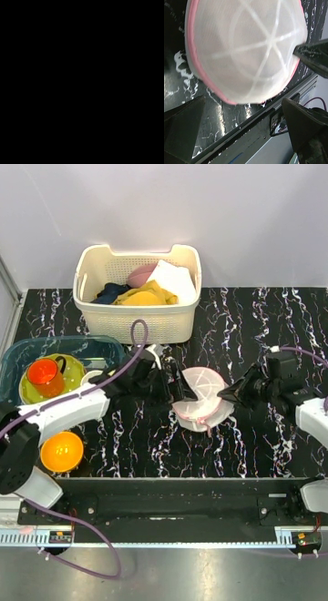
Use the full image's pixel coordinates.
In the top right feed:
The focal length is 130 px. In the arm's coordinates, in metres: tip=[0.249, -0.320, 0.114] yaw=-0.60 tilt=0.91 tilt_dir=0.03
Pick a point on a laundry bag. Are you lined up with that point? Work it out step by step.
Laundry bag: at (245, 51)
Going straight down, the gripper lands at: (223, 90)
Gap right in the picture ≈ 0.019 m
Gap up in the picture ≈ 0.050 m
Picture right, in the arm's axes = (cos(yaw), sin(yaw)) = (cos(-0.60), sin(-0.60)) = (0.825, -0.565)
Picture up, in the arm's axes = (-sin(yaw), cos(yaw)) = (0.565, 0.825)
Move = gap right × picture right + gap up × picture up = 0.019 × (0.825, -0.565) + 0.050 × (0.565, 0.825) = (0.044, 0.031) m
Goal = tip + move = (0.249, -0.320) + (0.044, 0.031) = (0.293, -0.289) m
Length of the move = √(0.044² + 0.031²) = 0.054 m
Lined up (within 0.02 m)? 0.054 ≥ 0.02, so no
